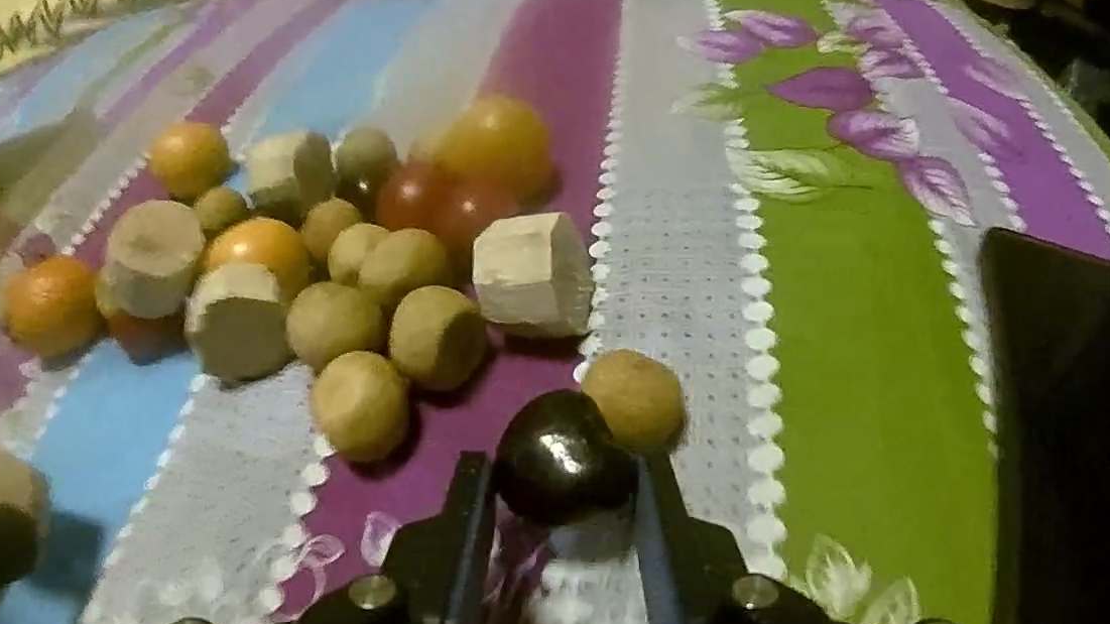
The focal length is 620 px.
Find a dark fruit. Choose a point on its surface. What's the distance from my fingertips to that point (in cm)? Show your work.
Where the fingertips would meet: at (558, 499), depth ~ 12.9 cm
Dark fruit: at (567, 458), depth ~ 11.6 cm
Forward = object depth - fingertip depth = 11.6 - 12.9 = -1.3 cm
Right of the fingertips ~ 0.1 cm
Down from the fingertips ~ -1.2 cm
Straight-line distance = sqrt(forward**2 + right**2 + down**2) = sqrt((-1.3)**2 + 0.1**2 + (-1.2)**2) = 1.8 cm
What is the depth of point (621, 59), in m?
0.269
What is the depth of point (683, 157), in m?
0.212
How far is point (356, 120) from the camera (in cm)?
27.1
